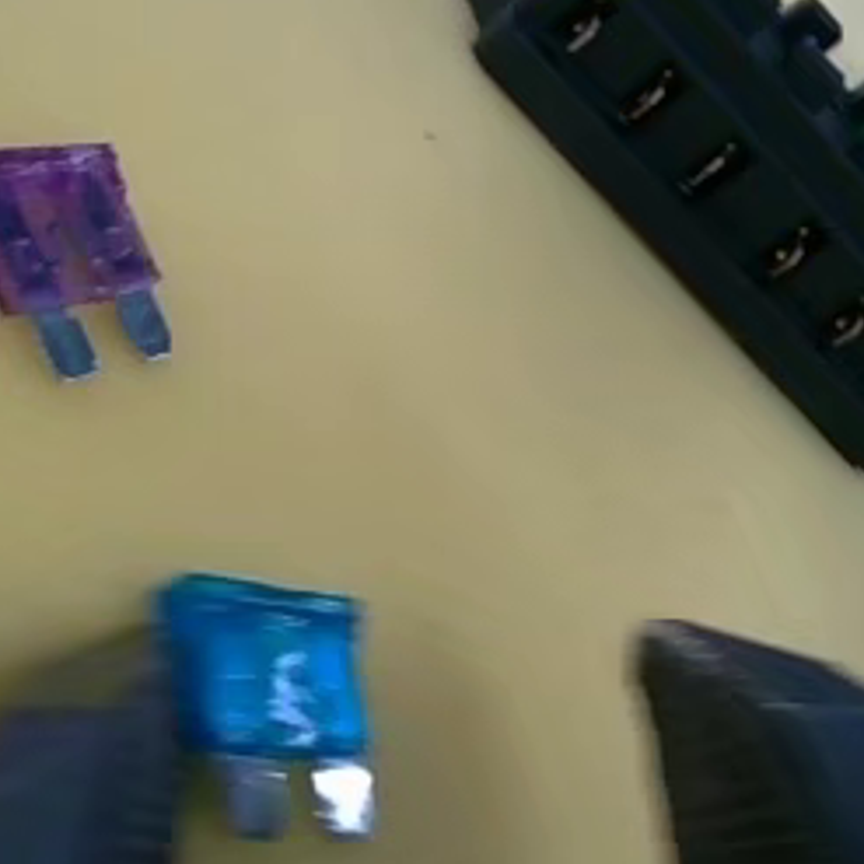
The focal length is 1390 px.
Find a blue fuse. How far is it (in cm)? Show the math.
Location: (260, 676)
Edges: (256, 583), (275, 834)
Size in pixels = sqrt((275 - 256)**2 + (834 - 583)**2) = 252 px
True size ~ 1.9 cm
Distance = focal length * true size / size in pixels = 1390 * 1.9 / 252 = 10.5 cm
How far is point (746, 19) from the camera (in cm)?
19.9
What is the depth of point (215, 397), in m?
0.122
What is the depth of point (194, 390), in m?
0.120
